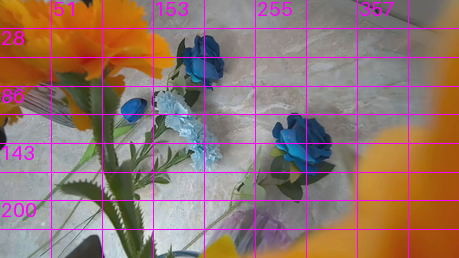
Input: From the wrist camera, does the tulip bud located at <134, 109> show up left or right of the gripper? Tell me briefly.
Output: Left, I think.
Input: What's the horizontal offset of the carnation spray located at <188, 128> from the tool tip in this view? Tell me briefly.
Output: I'd say 4.7 centimeters to the left.
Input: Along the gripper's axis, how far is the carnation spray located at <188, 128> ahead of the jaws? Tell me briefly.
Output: 24.6 centimeters along the approach axis.
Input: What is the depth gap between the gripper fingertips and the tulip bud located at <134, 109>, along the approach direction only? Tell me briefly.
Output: Something like 31.4 centimeters.
